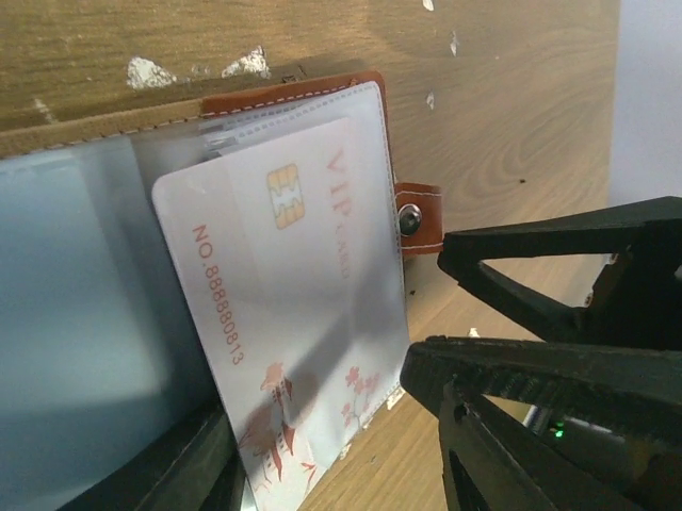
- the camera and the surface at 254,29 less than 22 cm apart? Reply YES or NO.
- YES
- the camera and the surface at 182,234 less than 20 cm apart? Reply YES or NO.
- YES
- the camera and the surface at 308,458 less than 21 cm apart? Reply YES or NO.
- YES
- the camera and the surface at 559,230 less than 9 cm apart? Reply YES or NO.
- NO
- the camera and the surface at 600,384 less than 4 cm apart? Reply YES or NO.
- NO
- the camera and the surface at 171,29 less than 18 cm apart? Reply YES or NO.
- YES
